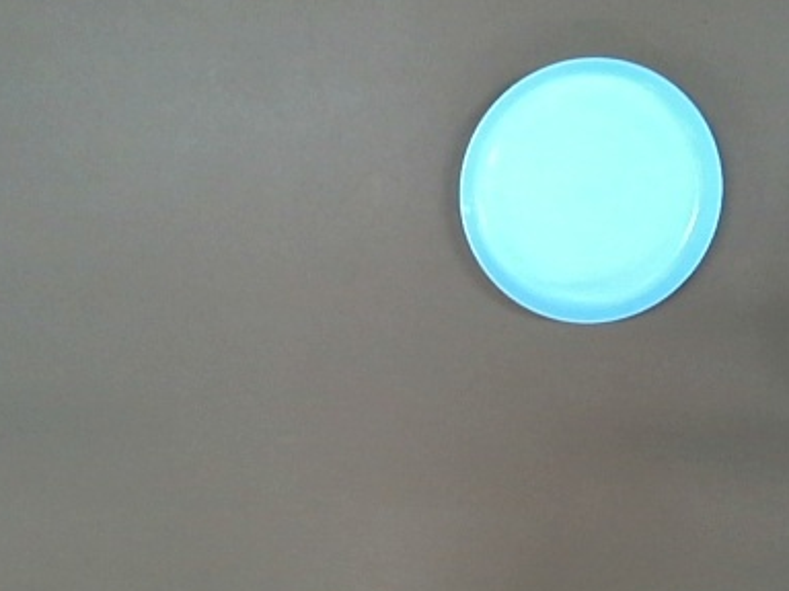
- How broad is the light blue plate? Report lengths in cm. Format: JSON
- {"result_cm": 18.6}
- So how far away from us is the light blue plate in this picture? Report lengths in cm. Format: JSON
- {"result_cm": 57.6}
